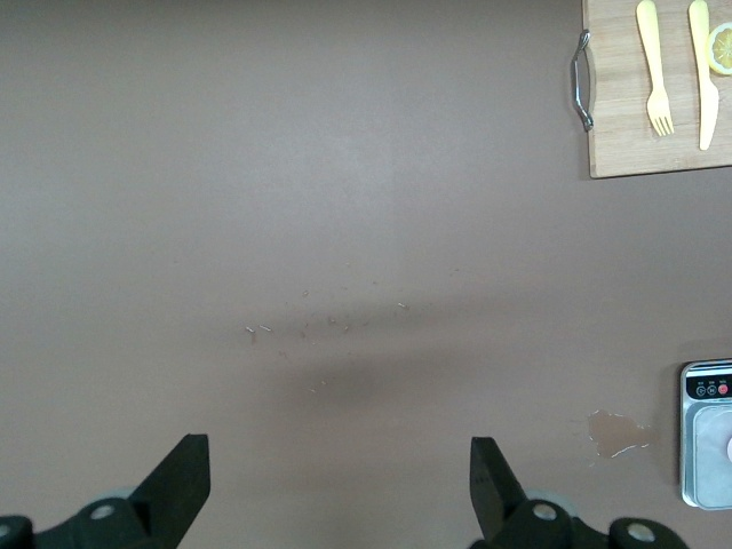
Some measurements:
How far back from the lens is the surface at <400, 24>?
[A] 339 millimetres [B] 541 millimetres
B

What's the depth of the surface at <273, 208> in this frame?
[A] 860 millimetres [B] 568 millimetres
B

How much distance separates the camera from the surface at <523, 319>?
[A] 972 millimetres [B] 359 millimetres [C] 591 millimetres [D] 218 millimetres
C

